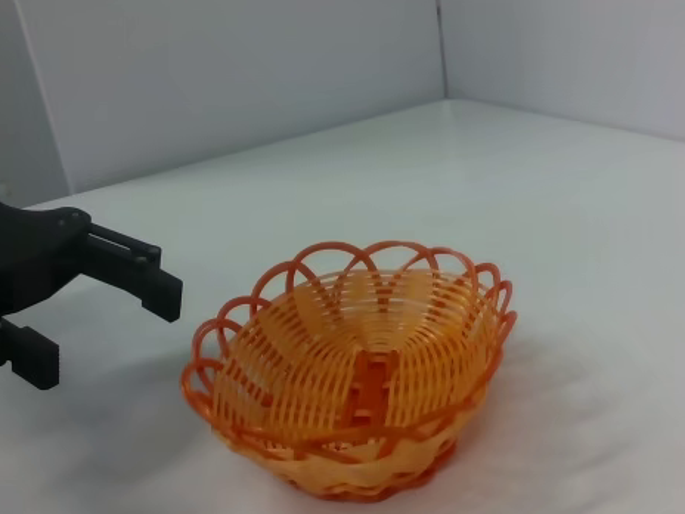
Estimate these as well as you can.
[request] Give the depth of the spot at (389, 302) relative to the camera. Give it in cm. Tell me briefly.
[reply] About 40.8 cm from the camera.
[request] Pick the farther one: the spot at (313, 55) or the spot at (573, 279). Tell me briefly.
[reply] It's the spot at (313, 55).
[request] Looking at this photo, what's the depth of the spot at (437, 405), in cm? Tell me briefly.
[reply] It's about 35.8 cm away.
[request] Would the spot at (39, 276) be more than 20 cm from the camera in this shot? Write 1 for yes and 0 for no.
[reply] 1
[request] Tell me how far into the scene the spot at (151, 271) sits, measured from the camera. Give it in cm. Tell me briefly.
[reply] Roughly 41.7 cm.
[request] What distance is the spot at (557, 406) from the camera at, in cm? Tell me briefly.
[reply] Close to 36.8 cm.
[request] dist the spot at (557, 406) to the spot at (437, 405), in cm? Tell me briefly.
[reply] Estimated: 5.0 cm.
